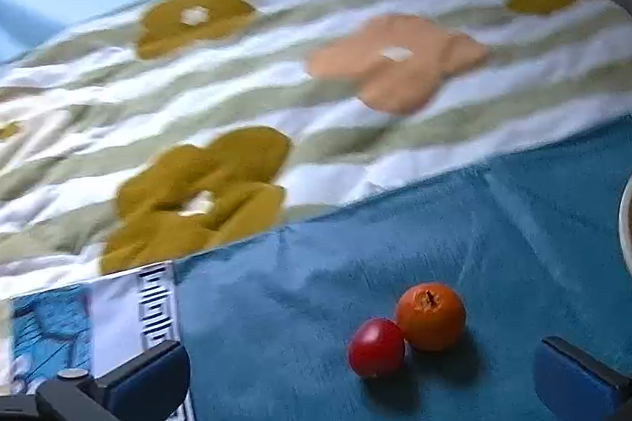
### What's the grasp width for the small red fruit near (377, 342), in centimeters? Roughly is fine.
3 centimeters

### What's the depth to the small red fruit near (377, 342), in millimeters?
285 millimeters

